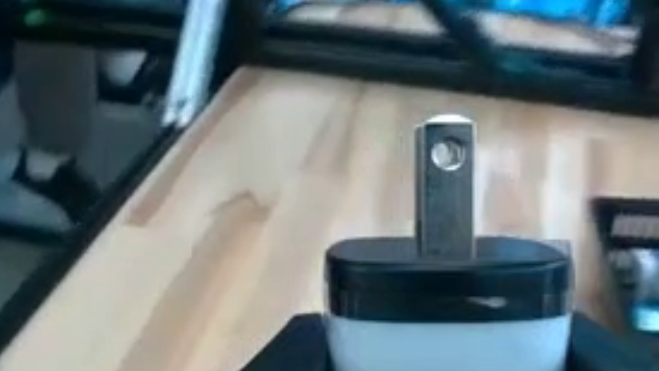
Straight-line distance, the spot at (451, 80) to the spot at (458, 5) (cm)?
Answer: Approximately 6.1 cm.
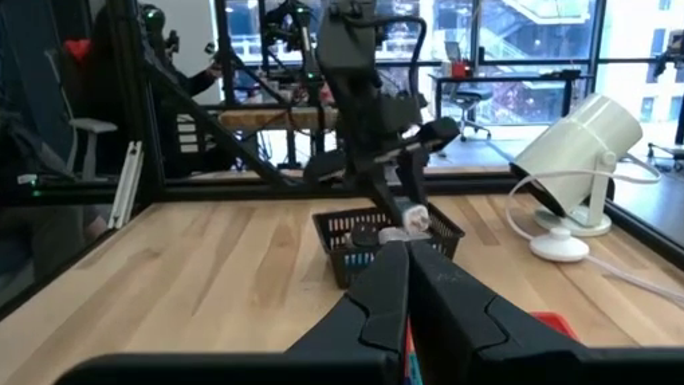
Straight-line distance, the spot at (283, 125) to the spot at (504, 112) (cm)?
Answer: Approximately 310.2 cm.
